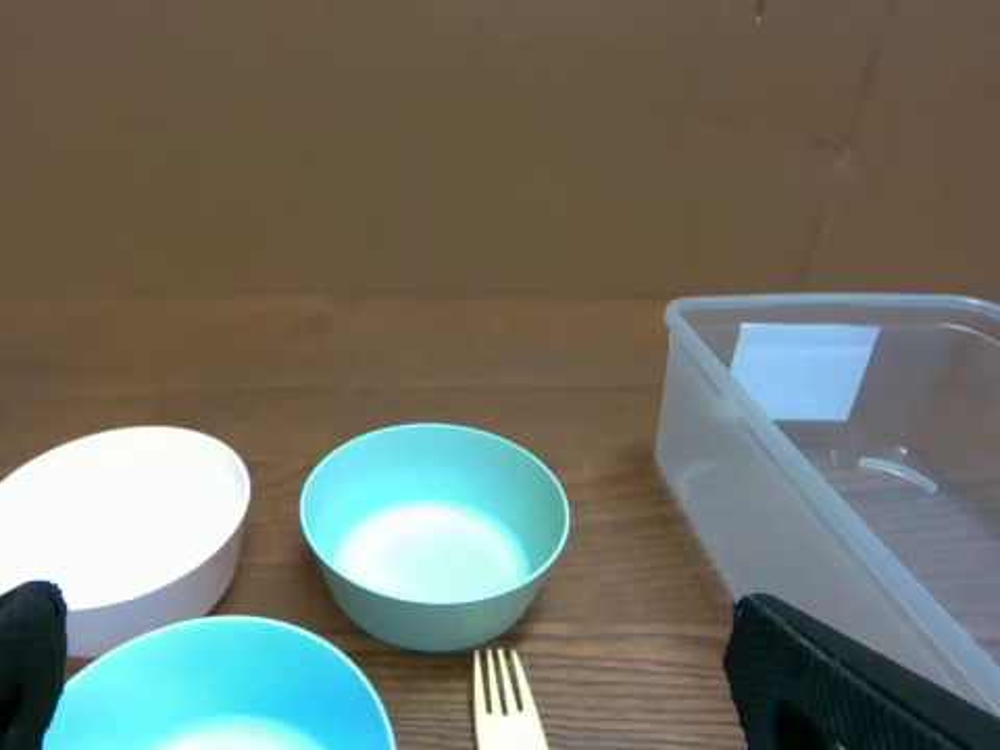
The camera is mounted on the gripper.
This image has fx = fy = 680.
(1) Say whether the arm needs to shift left or right to align with the bowl near x=434, y=509.
Solution: From what I can see, right.
(2) How far is the container near x=861, y=448 beyond where the jaws currently end, along the gripper axis, in cm?
Solution: About 27.9 cm.
(3) would 30 cm of forward travel leave the gripper short of the bowl near x=434, y=509
Answer yes or no.
Solution: No.
(4) You're trying to reach the container near x=861, y=448. Move left or right?
Solution: Should be right.
